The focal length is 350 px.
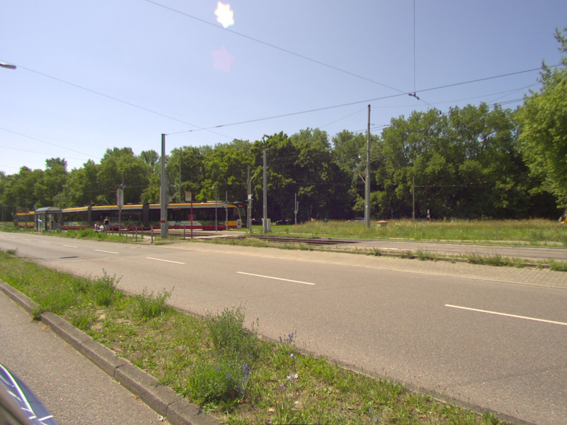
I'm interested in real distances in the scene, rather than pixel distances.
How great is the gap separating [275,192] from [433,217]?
110ft

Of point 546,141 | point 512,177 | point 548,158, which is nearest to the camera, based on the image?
point 546,141

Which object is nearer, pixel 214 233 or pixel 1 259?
pixel 1 259

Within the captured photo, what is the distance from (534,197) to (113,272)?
251ft

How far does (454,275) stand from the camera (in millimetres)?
9596

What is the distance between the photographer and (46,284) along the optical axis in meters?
8.13

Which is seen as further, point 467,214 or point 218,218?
point 467,214

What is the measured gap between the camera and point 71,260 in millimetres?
14306

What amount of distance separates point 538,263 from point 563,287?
253 centimetres

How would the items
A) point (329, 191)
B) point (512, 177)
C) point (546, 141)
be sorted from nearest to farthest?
point (546, 141)
point (329, 191)
point (512, 177)

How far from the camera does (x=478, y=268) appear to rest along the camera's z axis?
10304mm

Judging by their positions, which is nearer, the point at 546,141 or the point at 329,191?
the point at 546,141

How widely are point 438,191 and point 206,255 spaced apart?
63.3 meters

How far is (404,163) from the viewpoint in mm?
72509

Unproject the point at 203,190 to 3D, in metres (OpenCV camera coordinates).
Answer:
(-15.53, -4.20, 69.72)

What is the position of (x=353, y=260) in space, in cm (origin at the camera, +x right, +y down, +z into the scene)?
(262, 172, 1300)

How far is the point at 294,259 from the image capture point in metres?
14.0

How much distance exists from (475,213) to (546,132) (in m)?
39.4

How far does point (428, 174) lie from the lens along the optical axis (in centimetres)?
6499

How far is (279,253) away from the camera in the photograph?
15644 millimetres

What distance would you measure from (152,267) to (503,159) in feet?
241

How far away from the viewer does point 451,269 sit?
10.2 metres

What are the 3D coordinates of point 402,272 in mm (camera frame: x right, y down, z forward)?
(3497, 1709, 10218)
